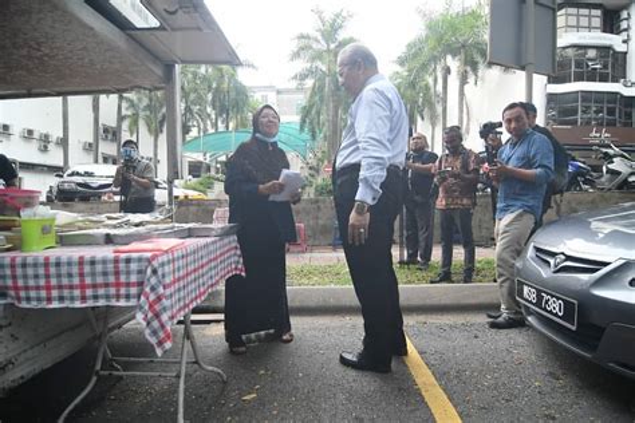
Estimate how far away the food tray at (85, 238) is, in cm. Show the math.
Opposite edges: (57, 238), (107, 237)
Real size ≈ 25.2 cm
Size in the image = sqrt((107 - 57)^2 + (238 - 237)^2) = 50 px
Focal length ≈ 500 px
Depth = focal length * real size / size in the image = 500 * 25.2 / 50 = 252.0 cm
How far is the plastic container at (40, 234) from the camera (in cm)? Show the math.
Opposite edges: (20, 234), (55, 234)
Real size ≈ 16.1 cm
Size in the image = 55 - 20 = 35 px
Depth = focal length * real size / size in the image = 500 * 16.1 / 35 = 230.0 cm
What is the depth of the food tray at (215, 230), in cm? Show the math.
Opposite edges: (188, 230), (236, 230)
Real size ≈ 28.1 cm
Size in the image = 236 - 188 = 48 px
Depth = focal length * real size / size in the image = 500 * 28.1 / 48 = 292.7 cm
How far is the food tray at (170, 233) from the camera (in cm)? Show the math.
Opposite edges: (155, 232), (189, 232)
Real size ≈ 18.5 cm
Size in the image = 189 - 155 = 34 px
Depth = focal length * real size / size in the image = 500 * 18.5 / 34 = 272.1 cm
